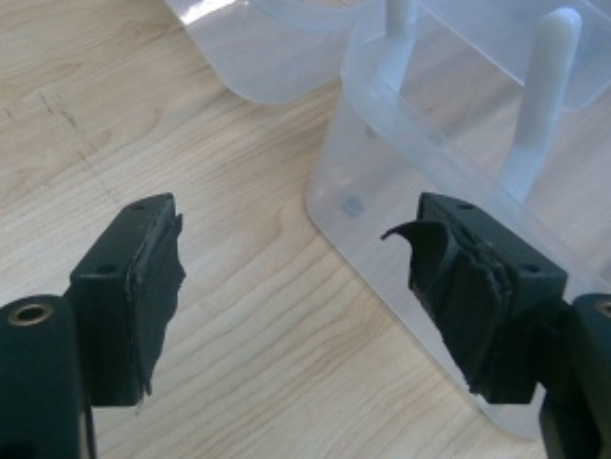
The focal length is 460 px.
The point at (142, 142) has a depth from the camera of 26 centimetres.
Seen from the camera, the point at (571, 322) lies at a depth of 8 centimetres.
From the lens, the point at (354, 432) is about 21 centimetres away.
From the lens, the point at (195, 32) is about 31 centimetres away.
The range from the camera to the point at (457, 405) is 22 centimetres.
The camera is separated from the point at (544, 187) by 30 centimetres.
